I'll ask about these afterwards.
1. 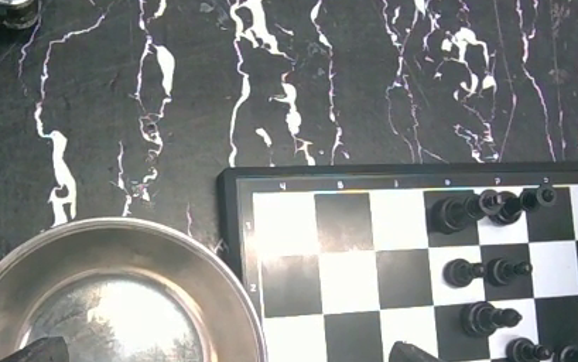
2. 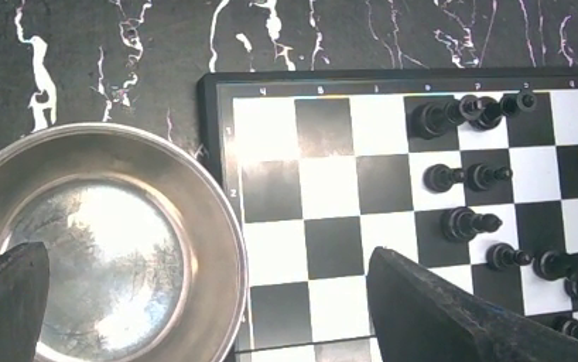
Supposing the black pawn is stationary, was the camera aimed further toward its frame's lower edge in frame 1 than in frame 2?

no

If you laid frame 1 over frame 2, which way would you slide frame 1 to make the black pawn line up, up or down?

up

